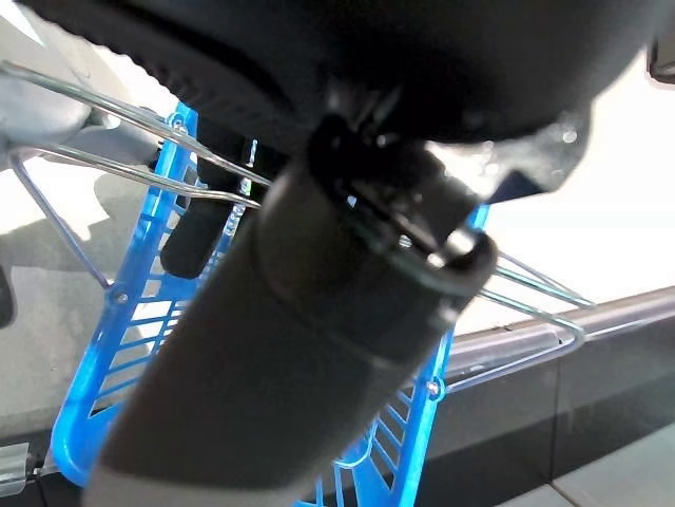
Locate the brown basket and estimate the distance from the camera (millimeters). I don't see the brown basket anywhere in the frame.
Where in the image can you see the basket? (116, 350)
